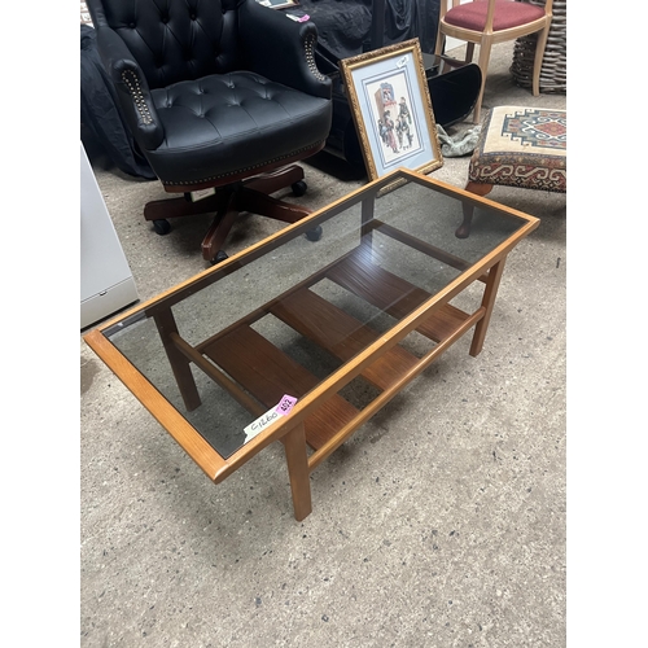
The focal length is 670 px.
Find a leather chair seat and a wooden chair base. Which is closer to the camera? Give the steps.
Leather chair seat: pixel (232, 126), depth ≈ 189.7 cm
Wooden chair base: pixel (233, 206), depth ≈ 223.1 cm
Compare the depths: 189.7 < 223.1
Closer: leather chair seat
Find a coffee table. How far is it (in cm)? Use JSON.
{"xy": [314, 324], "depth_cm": 153.1}
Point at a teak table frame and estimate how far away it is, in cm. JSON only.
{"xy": [325, 329], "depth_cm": 150.8}
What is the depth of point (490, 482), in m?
1.53
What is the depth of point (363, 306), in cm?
152.8
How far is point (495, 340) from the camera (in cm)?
183.2
